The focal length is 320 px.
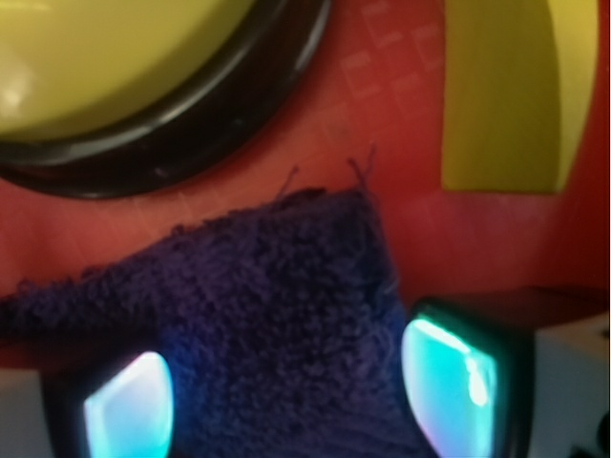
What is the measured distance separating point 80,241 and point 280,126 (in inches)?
1.87

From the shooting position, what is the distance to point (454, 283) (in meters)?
0.066

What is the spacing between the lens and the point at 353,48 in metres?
0.061

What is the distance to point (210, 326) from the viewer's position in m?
0.062

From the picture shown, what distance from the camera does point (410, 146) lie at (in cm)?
6.3

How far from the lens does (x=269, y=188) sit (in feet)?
0.207

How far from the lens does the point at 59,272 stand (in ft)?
0.209

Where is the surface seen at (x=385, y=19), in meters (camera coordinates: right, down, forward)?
(0.019, -0.043, 0.060)

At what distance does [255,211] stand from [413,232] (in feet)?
0.107

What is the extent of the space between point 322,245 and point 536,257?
0.048 meters

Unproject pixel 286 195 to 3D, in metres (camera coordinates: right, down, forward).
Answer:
(-0.001, -0.008, 0.063)

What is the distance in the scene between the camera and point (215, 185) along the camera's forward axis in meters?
0.063

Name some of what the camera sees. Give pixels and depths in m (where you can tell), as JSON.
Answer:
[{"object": "yellow button", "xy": [115, 57]}, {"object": "yellow wedge", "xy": [500, 94], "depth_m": 0.046}, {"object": "cloth", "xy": [268, 306]}]

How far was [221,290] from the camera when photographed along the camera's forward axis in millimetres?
61

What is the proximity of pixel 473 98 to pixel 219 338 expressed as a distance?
2.53 inches
